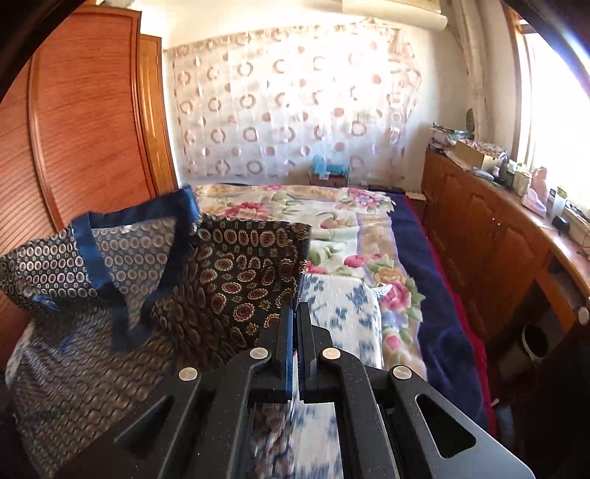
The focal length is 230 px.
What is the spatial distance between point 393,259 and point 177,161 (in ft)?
7.239

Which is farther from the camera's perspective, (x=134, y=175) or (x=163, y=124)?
(x=163, y=124)

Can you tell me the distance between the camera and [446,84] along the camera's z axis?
1212mm

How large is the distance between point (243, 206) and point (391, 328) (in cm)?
93.3

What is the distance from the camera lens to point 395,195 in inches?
50.39

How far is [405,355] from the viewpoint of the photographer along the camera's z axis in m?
0.468

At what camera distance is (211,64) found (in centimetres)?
141.3

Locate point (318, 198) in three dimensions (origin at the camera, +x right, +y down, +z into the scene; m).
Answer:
(0.137, -0.294, 1.217)

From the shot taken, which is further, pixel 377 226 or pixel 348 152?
pixel 348 152

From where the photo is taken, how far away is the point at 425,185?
1717mm

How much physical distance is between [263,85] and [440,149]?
1535 mm

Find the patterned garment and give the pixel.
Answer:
(148, 280)

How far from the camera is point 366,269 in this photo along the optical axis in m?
0.748

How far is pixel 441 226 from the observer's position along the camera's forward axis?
57.43 inches

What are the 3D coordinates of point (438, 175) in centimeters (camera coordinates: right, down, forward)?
(114.5, -61.1, 147.1)

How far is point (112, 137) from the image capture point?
78.4cm

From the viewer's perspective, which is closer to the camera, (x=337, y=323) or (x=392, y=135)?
(x=337, y=323)
